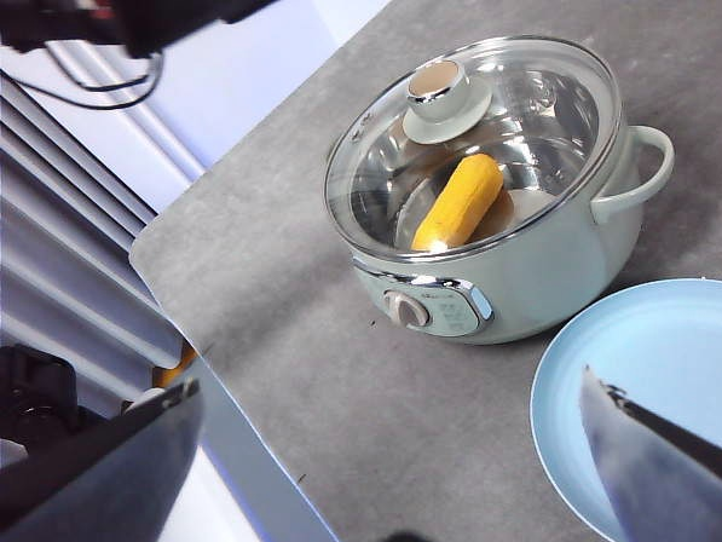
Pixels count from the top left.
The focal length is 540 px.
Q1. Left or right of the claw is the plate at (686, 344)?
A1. right

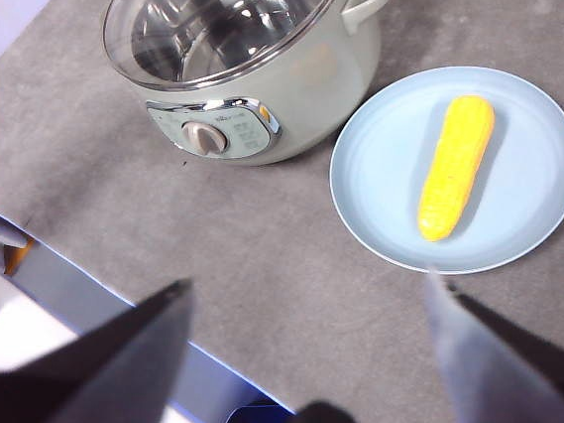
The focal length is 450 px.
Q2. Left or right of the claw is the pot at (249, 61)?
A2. left

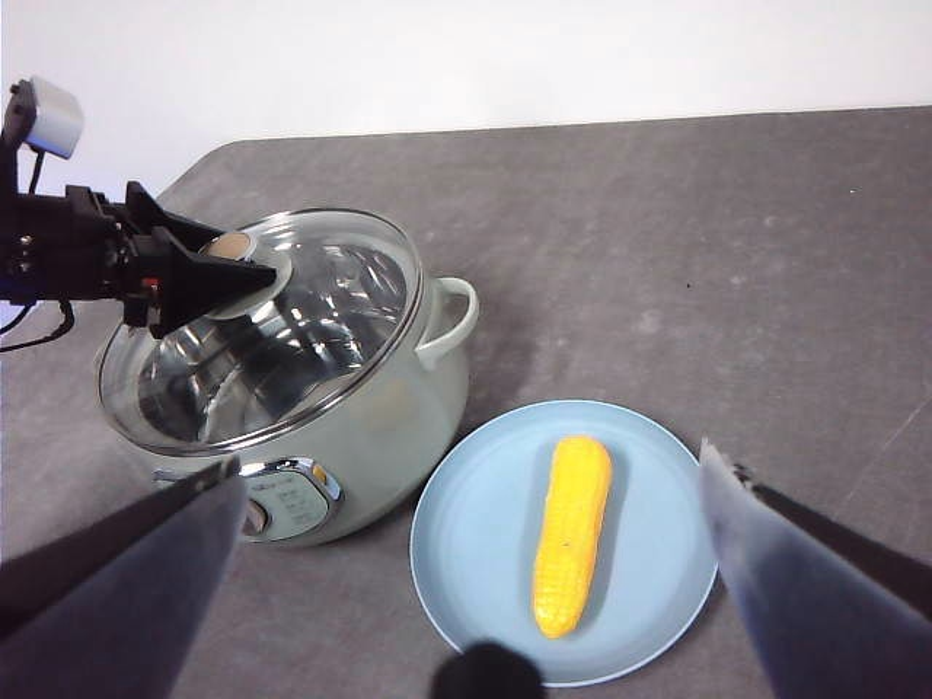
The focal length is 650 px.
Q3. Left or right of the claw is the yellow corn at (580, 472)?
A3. right

